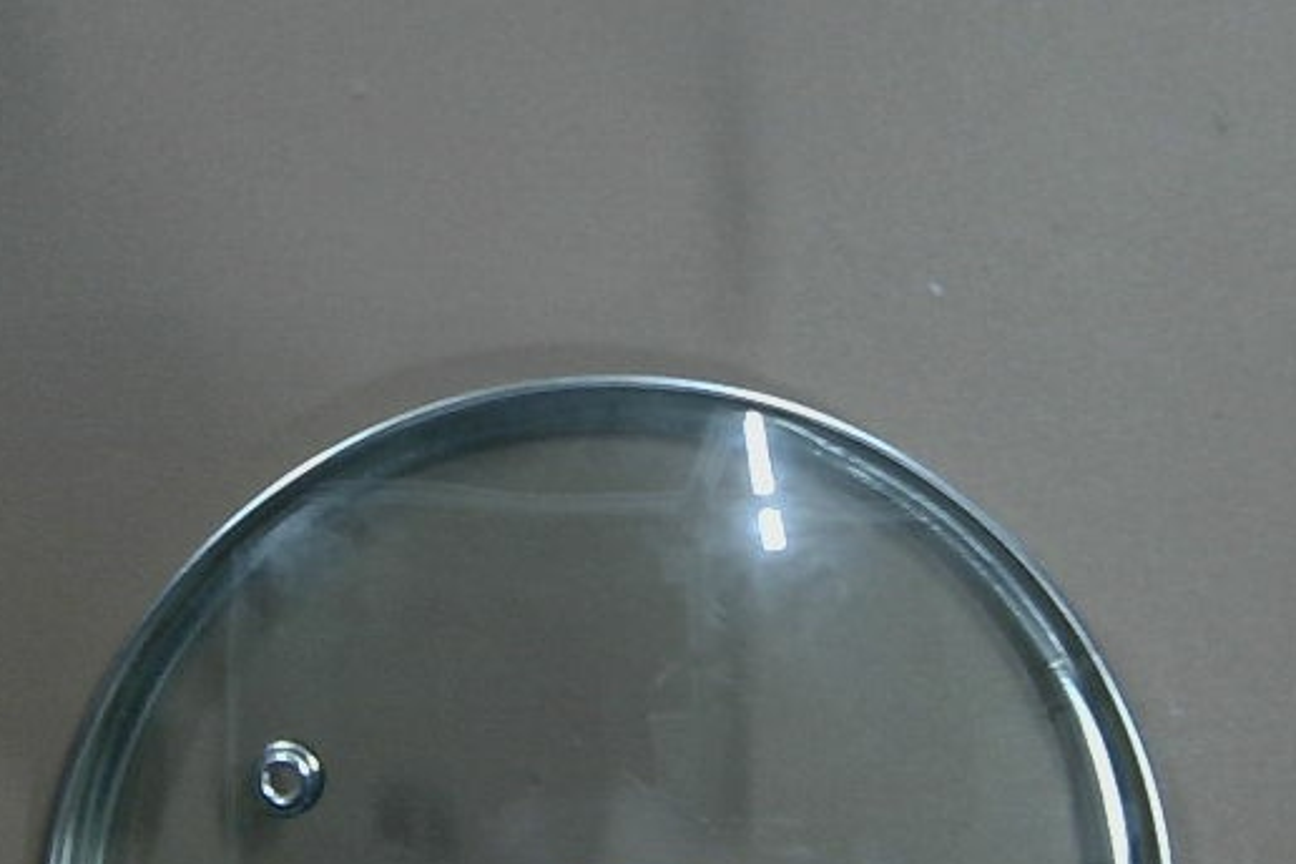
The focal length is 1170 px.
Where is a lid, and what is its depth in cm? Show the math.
Position in the image: (558, 629)
Opposite edges: (104, 688), (1113, 688)
Apparent size = 1113 - 104 = 1009 px
Physical size ≈ 16.1 cm
Depth = focal length × physical size / apparent size = 1170 × 16.1 / 1009 = 18.7 cm
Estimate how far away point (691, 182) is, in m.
0.186
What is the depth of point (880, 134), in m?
0.186
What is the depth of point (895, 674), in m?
0.187
